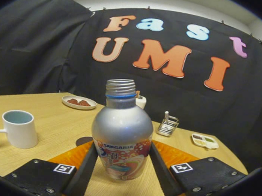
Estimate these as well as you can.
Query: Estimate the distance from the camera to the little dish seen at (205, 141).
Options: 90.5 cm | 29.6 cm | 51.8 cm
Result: 51.8 cm
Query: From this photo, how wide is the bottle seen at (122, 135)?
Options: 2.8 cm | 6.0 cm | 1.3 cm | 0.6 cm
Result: 6.0 cm
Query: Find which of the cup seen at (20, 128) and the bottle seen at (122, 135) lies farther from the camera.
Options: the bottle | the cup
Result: the cup
